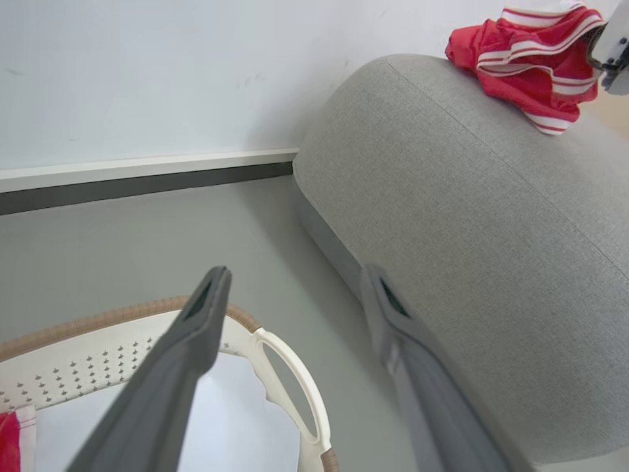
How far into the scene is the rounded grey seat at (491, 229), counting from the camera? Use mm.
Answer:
355 mm
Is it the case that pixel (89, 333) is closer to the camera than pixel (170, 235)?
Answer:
yes
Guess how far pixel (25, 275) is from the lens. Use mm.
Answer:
356 mm
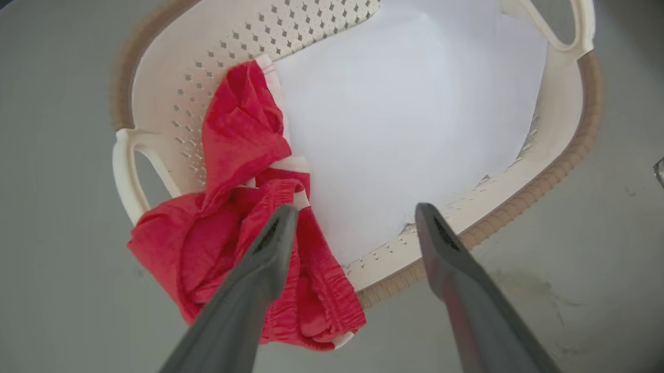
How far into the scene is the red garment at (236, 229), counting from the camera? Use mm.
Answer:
203 mm
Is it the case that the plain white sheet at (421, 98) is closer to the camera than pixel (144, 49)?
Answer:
no
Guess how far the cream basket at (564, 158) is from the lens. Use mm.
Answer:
175 mm
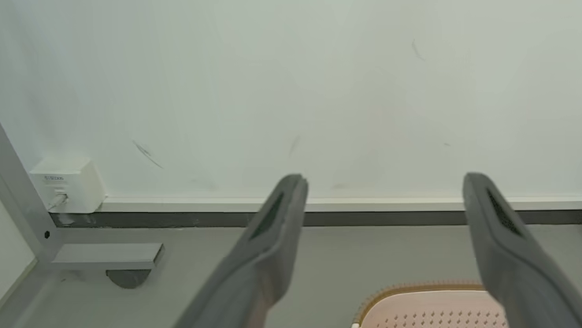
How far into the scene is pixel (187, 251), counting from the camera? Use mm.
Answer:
792 mm
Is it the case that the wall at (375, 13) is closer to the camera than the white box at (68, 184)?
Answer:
yes
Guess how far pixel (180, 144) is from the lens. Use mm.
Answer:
744 mm
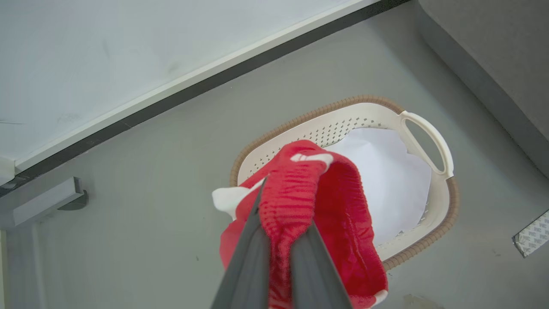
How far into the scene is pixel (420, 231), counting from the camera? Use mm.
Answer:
283 mm
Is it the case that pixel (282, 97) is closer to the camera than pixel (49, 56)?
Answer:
no
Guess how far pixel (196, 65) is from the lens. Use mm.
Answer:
486 mm
